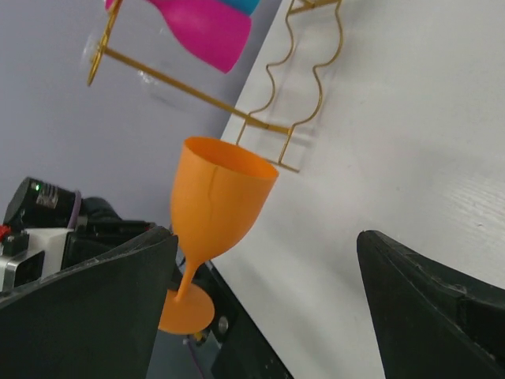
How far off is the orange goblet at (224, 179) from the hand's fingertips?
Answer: About 12.2 centimetres straight-line.
